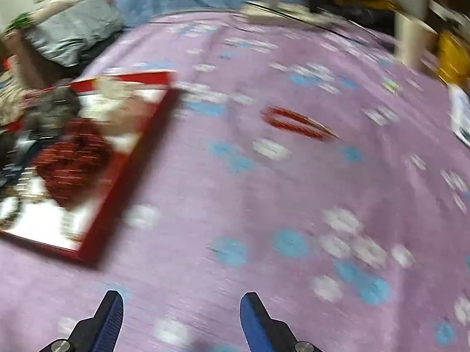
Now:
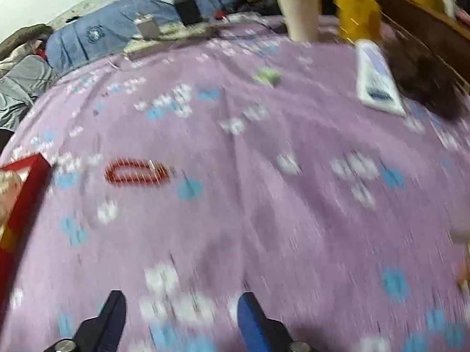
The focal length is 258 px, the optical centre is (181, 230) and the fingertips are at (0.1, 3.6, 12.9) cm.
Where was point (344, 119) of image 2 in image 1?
[448, 144]
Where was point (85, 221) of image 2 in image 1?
[245, 152]
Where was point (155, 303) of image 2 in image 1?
[337, 242]
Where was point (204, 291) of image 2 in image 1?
[376, 241]
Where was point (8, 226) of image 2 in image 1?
[143, 133]
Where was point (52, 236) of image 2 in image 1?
[201, 158]
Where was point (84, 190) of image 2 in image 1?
[236, 124]
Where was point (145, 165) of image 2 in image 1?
[306, 120]
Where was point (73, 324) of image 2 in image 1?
[246, 252]
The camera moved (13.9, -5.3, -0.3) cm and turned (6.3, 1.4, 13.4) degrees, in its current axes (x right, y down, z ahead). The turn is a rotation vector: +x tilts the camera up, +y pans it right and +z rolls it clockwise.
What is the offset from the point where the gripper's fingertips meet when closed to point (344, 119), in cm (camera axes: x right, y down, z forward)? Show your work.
Same point in image 1: (448, 144)
Lens distortion: too large to triangulate
Depth ≈ 20.5 cm
Right of the camera ≈ 16.5 cm
Down from the camera ≈ -11.2 cm
Offset = (right, down, depth) - fingertips = (16.5, -11.2, 20.5) - (0.1, 3.6, 12.9) = (16.4, -14.8, 7.6) cm
Between the fingers? no
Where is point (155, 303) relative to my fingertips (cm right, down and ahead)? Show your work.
Same point in image 1: (337, 242)
Lens distortion: too large to triangulate
Depth ≈ 18.1 cm
Right of the camera ≈ -1.9 cm
Down from the camera ≈ 5.3 cm
Offset = (right, down, depth) - fingertips = (-1.9, 5.3, 18.1) - (0.1, 3.6, 12.9) = (-2.0, 1.7, 5.2) cm
Between the fingers? no
